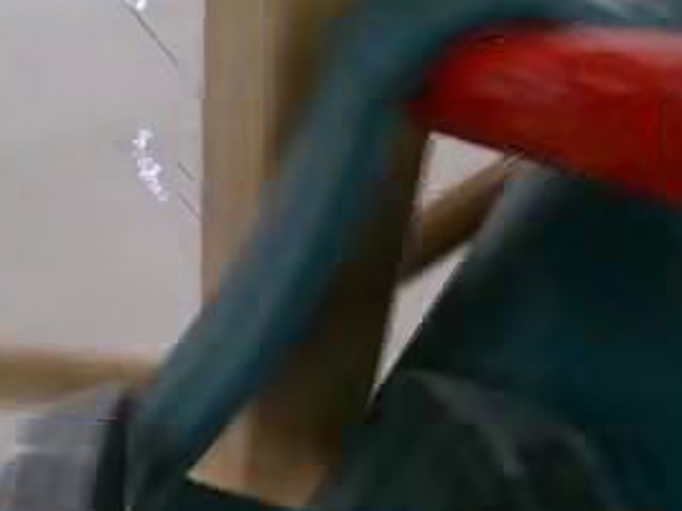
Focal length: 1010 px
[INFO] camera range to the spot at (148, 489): 9 centimeters
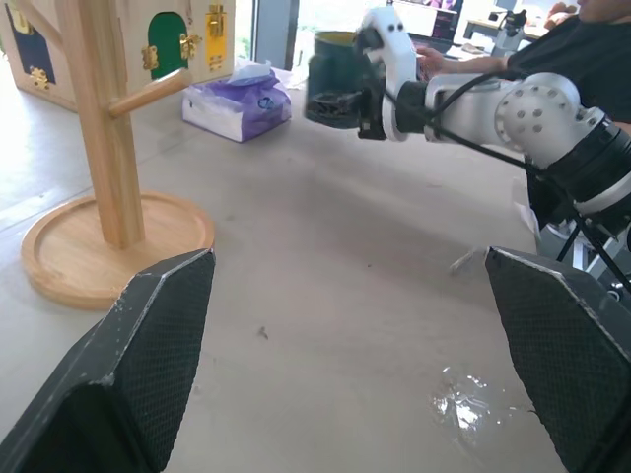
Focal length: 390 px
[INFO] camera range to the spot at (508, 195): 44 centimeters
